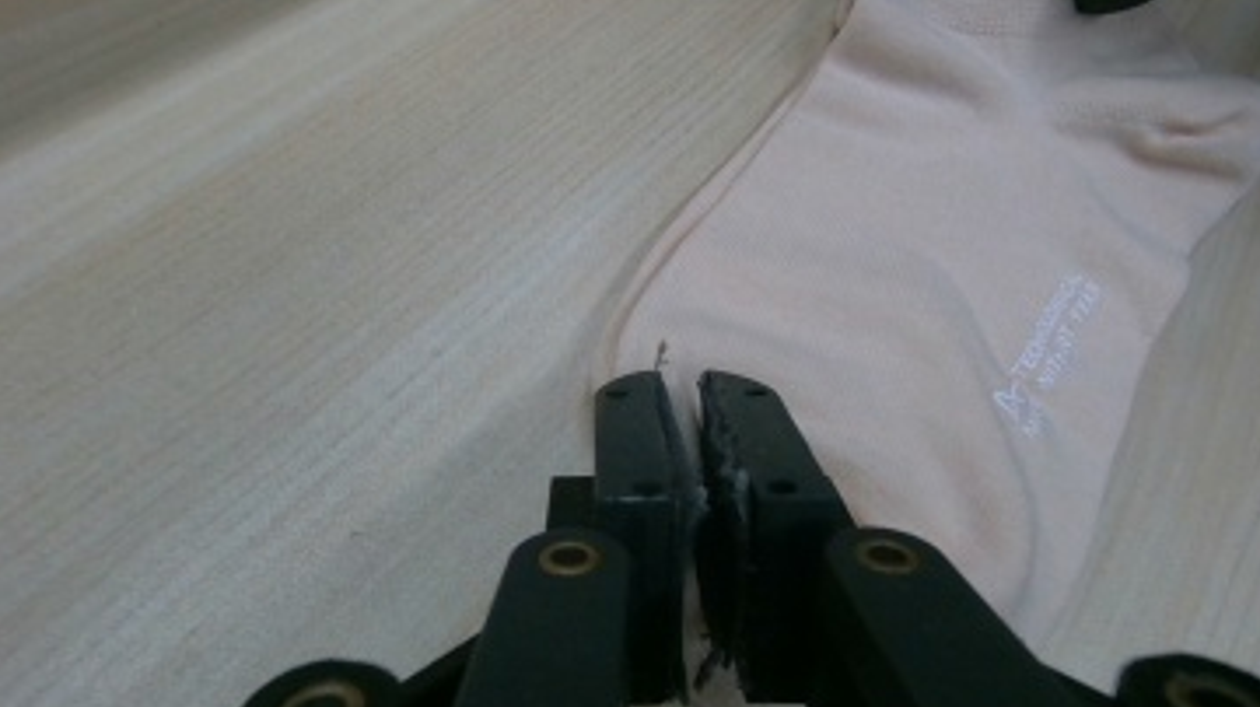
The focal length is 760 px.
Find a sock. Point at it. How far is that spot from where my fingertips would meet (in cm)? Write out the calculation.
Where the fingertips would meet: at (684, 432), depth ≈ 11.4 cm
Sock: at (922, 264), depth ≈ 13.6 cm
Ahead = object depth - fingertip depth = 13.6 - 11.4 = 2.2 cm
Right of the fingertips ≈ 4.5 cm
Down from the fingertips ≈ -2.9 cm
Straight-line distance = √(ahead² + right² + down²) = √(2.2² + 4.5² + (-2.9)²) = 5.8 cm
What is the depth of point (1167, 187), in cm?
16.8
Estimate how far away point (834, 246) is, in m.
0.13
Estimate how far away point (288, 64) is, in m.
0.14
